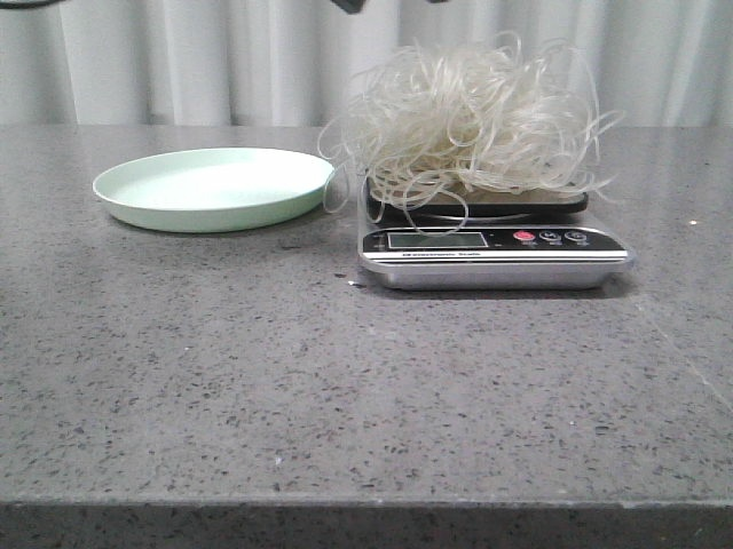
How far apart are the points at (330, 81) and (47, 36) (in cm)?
40.6
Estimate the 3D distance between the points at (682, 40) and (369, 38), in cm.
40.6
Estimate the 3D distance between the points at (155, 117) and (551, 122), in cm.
66.4
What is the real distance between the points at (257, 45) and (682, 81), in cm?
57.3
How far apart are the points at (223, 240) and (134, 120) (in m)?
0.499
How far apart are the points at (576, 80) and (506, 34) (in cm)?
11.5
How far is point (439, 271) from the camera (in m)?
0.284
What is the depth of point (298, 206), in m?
0.400
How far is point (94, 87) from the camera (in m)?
0.747
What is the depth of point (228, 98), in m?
0.778
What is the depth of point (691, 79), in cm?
73.5
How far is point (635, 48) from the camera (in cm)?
79.4
